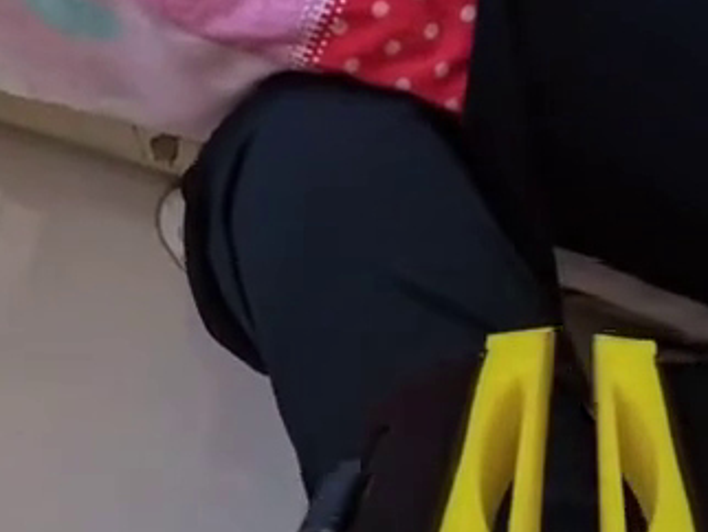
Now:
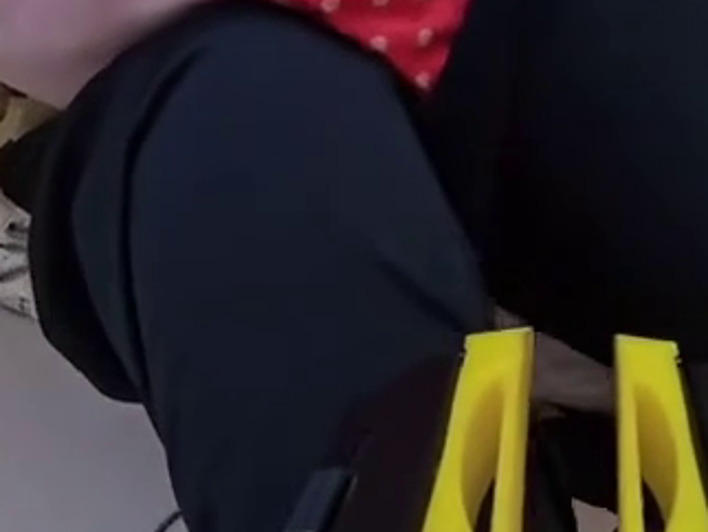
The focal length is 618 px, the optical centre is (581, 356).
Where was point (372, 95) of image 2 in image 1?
[406, 130]
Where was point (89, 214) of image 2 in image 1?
[214, 254]
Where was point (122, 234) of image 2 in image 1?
[233, 271]
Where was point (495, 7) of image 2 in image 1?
[494, 30]
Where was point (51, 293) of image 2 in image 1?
[207, 308]
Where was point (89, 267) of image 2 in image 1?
[223, 291]
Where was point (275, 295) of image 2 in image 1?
[329, 313]
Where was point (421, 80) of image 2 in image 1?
[450, 104]
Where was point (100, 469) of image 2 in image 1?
hidden
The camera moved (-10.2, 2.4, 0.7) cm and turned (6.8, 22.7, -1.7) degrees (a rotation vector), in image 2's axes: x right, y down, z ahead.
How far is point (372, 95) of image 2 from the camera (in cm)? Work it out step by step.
Match in image 1: (406, 130)
Lens distortion: too large to triangulate
Estimated depth: about 22.8 cm
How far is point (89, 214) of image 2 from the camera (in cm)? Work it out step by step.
Match in image 1: (214, 254)
Lens distortion: too large to triangulate
Estimated depth: about 19.6 cm
